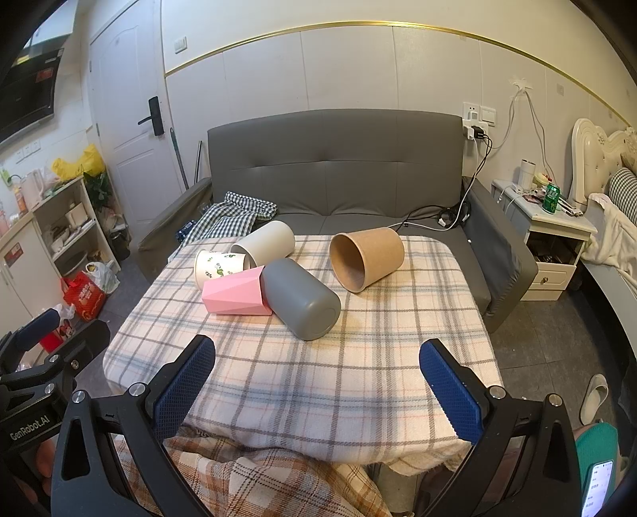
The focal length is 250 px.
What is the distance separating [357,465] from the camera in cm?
18.5

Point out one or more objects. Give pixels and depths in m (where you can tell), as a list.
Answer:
- brown paper cup [366, 259]: 0.316 m
- plaid cloth [358, 378]: 0.253 m
- nightstand [552, 247]
- light grey cup [266, 241]: 0.393 m
- pink faceted cup [235, 295]: 0.312 m
- white leaf-print cup [217, 265]: 0.358 m

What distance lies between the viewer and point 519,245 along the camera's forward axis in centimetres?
52.8

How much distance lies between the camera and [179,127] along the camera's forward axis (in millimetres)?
1050

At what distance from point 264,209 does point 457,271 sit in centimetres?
84.8

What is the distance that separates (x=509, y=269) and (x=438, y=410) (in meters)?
0.53

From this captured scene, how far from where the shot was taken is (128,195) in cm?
140.7

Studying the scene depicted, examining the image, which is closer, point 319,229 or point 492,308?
point 492,308

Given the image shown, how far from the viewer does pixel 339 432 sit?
0.20 m

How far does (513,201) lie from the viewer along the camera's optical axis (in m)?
0.75

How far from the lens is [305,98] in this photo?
2.936ft

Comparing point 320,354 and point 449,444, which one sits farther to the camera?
point 320,354

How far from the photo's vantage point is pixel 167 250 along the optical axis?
0.88m

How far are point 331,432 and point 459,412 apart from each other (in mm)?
182

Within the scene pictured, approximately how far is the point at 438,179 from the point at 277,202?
704 millimetres

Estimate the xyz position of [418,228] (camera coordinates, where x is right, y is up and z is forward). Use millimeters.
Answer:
(384, 147, 879)

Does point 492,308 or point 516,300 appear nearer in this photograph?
point 516,300

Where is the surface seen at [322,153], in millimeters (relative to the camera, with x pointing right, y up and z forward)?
(20, 464, 926)
